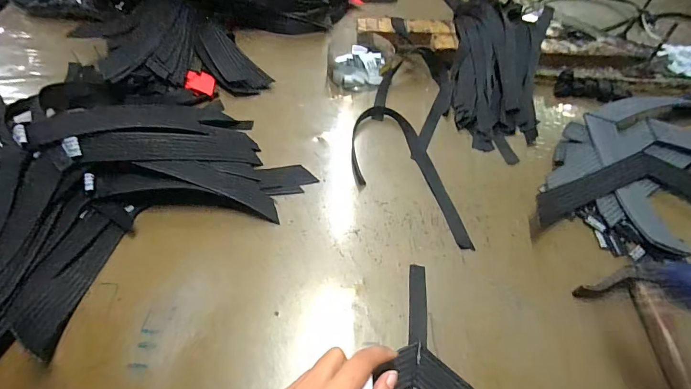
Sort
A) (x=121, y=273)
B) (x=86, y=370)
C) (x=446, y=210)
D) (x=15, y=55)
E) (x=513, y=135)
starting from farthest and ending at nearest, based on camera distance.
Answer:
1. (x=15, y=55)
2. (x=513, y=135)
3. (x=446, y=210)
4. (x=121, y=273)
5. (x=86, y=370)

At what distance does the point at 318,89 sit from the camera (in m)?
0.549

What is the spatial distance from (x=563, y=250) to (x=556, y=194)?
70mm

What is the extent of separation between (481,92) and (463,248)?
0.243 m

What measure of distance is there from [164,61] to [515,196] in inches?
19.57

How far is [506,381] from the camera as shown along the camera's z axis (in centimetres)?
33.4

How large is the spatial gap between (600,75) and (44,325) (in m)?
0.774

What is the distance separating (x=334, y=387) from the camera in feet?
0.834

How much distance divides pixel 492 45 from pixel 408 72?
5.06 inches

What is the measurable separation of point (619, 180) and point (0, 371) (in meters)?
0.672

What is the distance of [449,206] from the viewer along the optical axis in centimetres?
43.7

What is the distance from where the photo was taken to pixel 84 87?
44.6 cm

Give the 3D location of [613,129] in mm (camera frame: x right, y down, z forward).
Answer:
(365, -89, 503)

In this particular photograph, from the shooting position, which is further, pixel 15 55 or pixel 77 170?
pixel 15 55

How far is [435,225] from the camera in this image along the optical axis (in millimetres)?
421

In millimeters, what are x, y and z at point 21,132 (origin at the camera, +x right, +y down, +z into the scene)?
(-330, -63, 375)

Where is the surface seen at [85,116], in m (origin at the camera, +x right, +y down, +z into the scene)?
(-0.302, -0.090, 0.429)

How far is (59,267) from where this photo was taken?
14.49 inches

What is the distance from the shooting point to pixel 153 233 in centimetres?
39.8

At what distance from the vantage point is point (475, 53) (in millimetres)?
538

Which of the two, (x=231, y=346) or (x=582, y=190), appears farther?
(x=582, y=190)

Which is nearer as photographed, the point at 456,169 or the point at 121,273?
the point at 121,273

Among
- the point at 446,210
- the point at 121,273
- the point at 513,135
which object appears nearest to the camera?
the point at 121,273
